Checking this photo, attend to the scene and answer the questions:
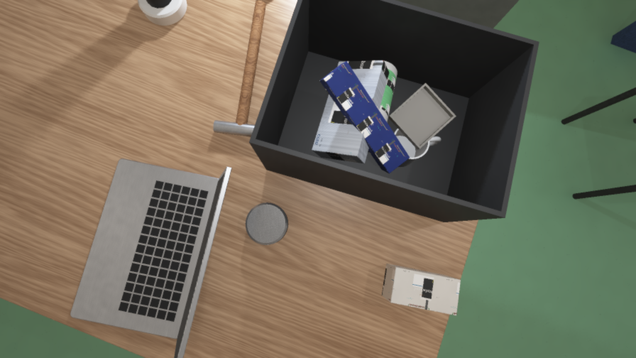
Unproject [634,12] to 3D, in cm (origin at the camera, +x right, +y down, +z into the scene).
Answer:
(172.2, -90.6, 178.2)

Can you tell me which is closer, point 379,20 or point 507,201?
point 507,201

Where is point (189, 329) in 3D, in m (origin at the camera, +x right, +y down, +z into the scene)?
(-0.184, 0.214, 0.467)

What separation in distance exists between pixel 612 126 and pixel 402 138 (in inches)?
64.20

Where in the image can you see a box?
[365,116]

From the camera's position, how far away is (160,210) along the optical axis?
675 mm

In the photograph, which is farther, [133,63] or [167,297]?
[133,63]

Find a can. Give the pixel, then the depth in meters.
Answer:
(266,224), 0.657 meters

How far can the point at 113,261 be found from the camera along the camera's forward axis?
25.85 inches

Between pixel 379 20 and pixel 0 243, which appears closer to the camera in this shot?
pixel 379 20

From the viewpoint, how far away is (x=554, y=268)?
154.3 centimetres

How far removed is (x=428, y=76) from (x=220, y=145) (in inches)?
18.83

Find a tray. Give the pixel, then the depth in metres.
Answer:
[421,116], 0.645 metres

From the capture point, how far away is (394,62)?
27.50 inches

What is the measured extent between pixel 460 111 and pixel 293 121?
1.245ft

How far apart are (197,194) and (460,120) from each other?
60.0 centimetres

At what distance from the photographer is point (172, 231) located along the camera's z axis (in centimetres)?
67.0

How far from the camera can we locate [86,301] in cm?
64.3

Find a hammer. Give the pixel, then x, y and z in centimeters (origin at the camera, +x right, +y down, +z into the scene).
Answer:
(247, 79), at (-15.4, -21.6, 71.5)

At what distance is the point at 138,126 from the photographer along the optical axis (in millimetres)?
715

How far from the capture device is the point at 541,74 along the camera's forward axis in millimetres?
1703
